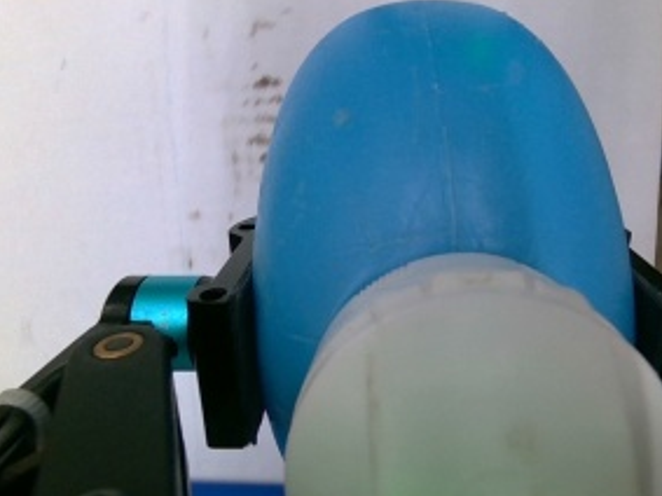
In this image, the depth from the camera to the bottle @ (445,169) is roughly 0.075 m.
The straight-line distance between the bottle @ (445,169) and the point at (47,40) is 0.342 m.
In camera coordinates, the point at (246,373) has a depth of 0.087 m.
